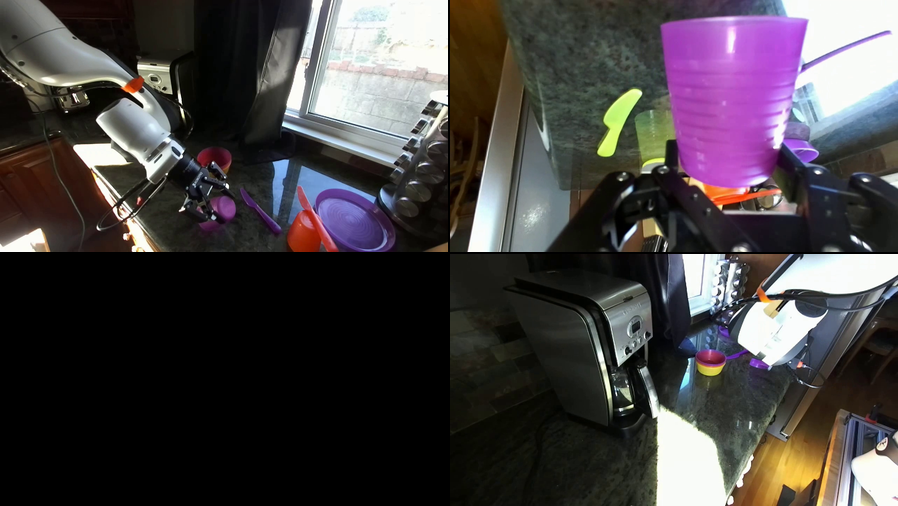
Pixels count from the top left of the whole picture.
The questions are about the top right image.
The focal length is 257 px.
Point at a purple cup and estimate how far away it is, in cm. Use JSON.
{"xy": [733, 87], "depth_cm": 11.0}
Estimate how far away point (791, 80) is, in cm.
11.5
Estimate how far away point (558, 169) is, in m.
0.437
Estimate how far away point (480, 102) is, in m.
1.832
